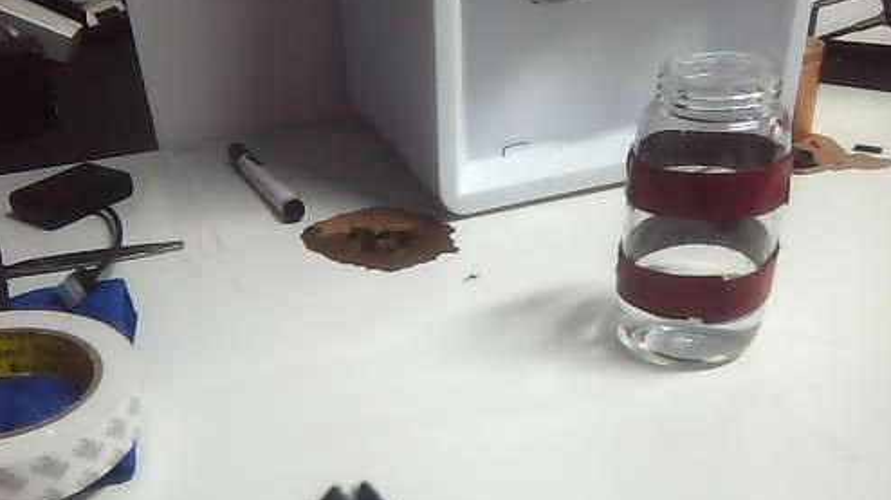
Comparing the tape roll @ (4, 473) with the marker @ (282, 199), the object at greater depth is the marker.
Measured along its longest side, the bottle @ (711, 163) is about 136 mm.
